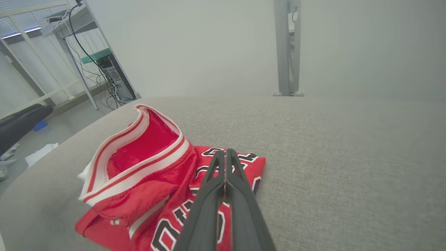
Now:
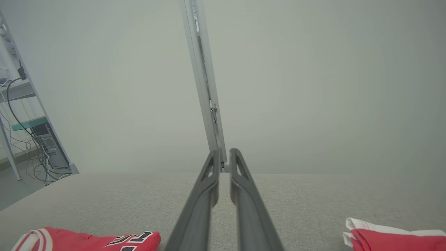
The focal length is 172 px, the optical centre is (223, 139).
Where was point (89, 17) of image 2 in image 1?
out of view
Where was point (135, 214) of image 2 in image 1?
[212, 129]
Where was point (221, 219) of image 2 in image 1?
[326, 140]
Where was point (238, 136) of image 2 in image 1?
[322, 53]
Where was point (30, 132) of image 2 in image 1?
[98, 65]
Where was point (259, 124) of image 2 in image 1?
[358, 33]
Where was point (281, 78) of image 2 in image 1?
out of view
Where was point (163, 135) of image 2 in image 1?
[223, 56]
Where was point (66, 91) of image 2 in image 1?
[120, 11]
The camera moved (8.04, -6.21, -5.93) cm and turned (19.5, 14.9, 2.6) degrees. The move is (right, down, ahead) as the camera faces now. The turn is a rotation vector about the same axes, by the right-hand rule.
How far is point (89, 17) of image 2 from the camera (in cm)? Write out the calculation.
Match in image 1: out of view, so can't triangulate
Depth ≈ 68.1 cm
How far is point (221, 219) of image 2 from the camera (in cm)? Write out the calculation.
Match in image 1: (326, 140)
Lens distortion: small
Without the rotation = (326, 140) rotated by (-19.5, -14.9, -2.6) degrees = (277, 194)
Parallax in x = 277 − 221 = 56 px
Pixels from centre = 277 − 223 = 54 px
Depth = (focal length × move right − pixels from centre × move ahead) / parallax = (172 × 8.04 − 54 × (-5.93)) / 56 = (1382.88 − (-320.22)) / 56 = 1703.1 / 56 = 30.4 cm
